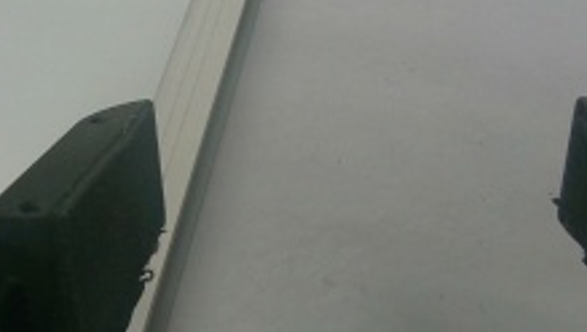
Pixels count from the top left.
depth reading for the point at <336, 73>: 17.0 cm.
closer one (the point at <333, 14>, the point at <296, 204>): The point at <296, 204>.
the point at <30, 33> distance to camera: 18.4 cm.
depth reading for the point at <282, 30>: 17.9 cm.
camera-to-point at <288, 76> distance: 17.0 cm.
